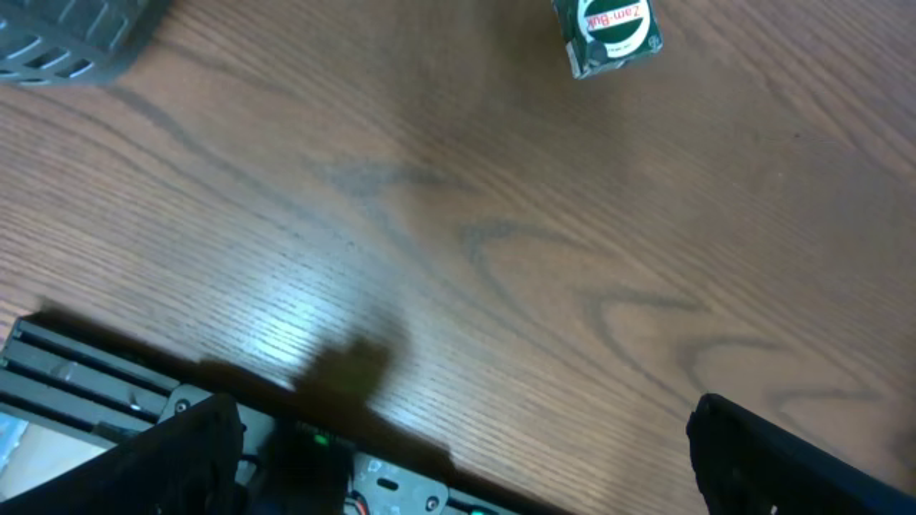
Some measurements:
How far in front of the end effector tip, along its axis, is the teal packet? 28.8cm
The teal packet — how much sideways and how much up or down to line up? right: 10.6cm, then up: 7.0cm
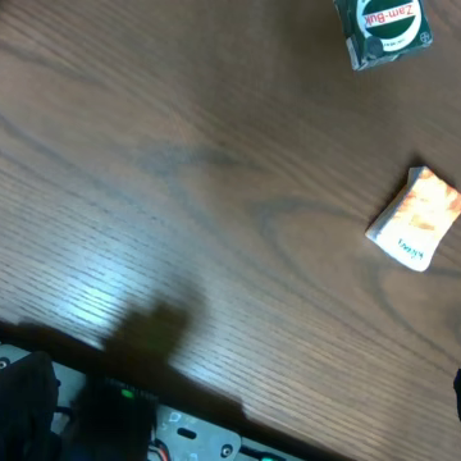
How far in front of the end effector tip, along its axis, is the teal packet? 28.8cm
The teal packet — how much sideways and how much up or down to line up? right: 10.6cm, then up: 6.9cm
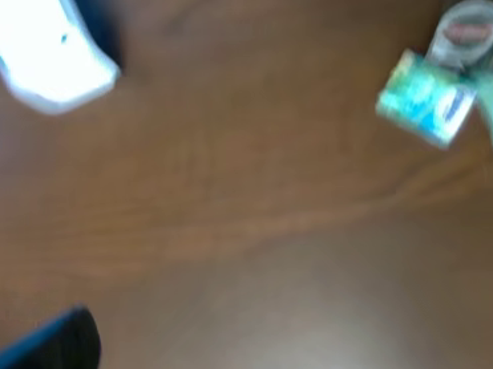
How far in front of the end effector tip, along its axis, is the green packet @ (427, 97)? 30.7cm
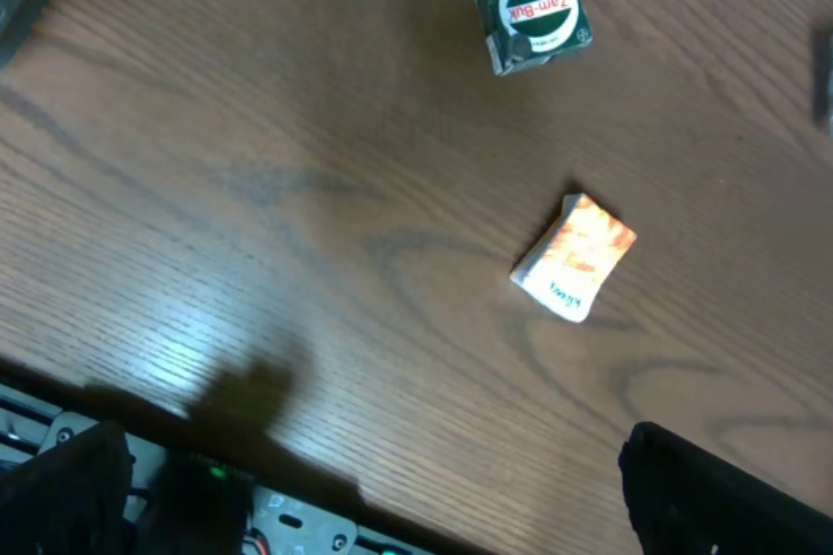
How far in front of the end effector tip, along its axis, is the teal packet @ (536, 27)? 28.8cm
